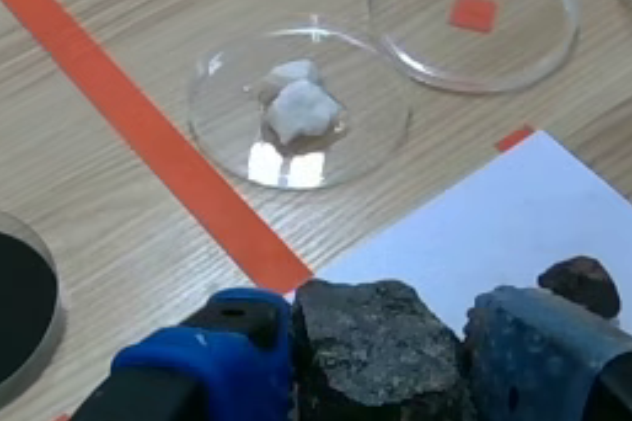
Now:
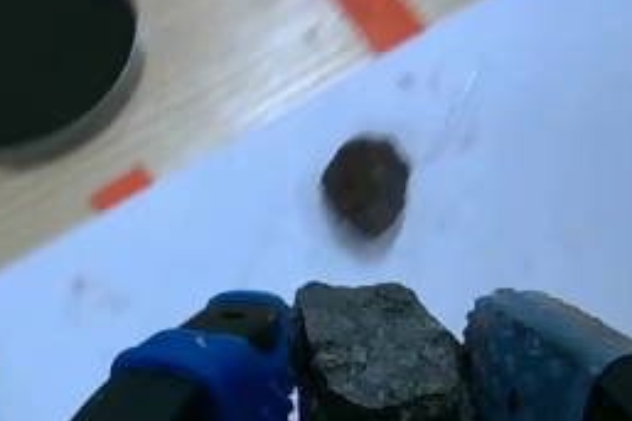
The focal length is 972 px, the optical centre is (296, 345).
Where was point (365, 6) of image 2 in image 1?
[258, 260]
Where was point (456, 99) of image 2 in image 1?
hidden
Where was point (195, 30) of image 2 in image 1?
[111, 292]
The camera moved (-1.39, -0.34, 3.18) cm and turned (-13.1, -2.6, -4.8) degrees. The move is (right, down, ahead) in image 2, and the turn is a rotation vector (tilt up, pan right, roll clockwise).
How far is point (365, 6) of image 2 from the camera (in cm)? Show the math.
In image 1: (258, 260)
Lens distortion: small
With the camera's turn undone = (258, 260) rotated by (13.1, 2.6, 4.8) degrees = (319, 27)
Parallax in x = 319 - 365 = -46 px
Pixels from centre = 319 - 296 = 23 px
Depth = (focal length × move right - pixels from centre × move ahead) / parallax = (972 × (-1.39) - 23 × 3.18) / (-46) = (-1351.08 - 73.14) / (-46) = -1424.22 / (-46) = 31.0 cm
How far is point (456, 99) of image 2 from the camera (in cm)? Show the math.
In image 1: hidden, so can't triangulate
Depth ≈ 30.0 cm
